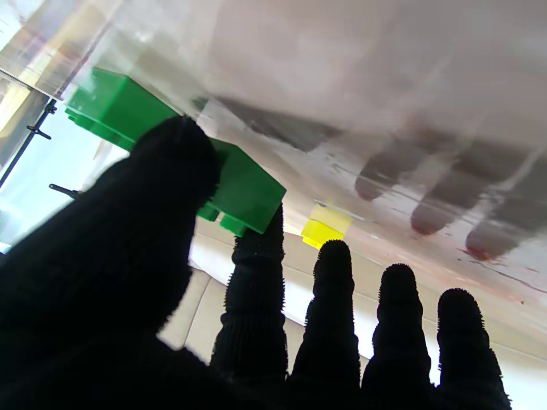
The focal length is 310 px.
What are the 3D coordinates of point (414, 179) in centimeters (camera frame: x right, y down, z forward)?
(3.3, -0.6, 6.9)

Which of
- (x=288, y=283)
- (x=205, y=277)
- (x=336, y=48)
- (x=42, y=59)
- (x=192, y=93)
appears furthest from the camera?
(x=205, y=277)

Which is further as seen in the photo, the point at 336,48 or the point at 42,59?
the point at 42,59

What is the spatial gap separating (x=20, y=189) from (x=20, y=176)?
6.2 centimetres

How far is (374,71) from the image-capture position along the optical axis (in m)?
0.041

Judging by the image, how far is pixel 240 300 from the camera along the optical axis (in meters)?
0.117

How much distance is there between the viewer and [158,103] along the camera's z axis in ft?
0.384

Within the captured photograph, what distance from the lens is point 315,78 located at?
2.00 inches

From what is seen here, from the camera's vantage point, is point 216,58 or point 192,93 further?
point 192,93

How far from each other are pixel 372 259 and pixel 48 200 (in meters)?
1.688

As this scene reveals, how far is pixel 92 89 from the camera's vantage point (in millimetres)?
125

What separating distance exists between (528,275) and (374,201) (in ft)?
0.189

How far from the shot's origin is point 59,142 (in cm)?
154.4

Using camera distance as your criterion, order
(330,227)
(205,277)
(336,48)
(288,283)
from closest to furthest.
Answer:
(336,48) < (330,227) < (288,283) < (205,277)

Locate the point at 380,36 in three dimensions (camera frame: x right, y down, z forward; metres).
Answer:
(0.012, -0.019, 0.035)

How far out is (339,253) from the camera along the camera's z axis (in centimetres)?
15.0

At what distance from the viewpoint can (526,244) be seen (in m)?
0.070

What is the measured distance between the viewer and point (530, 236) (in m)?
0.064

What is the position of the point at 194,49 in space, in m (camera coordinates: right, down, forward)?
(-0.016, -0.032, 0.066)

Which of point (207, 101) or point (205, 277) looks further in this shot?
point (205, 277)

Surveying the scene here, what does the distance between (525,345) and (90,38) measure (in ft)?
1.570

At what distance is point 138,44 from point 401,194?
0.077 metres

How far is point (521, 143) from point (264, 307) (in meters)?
0.097
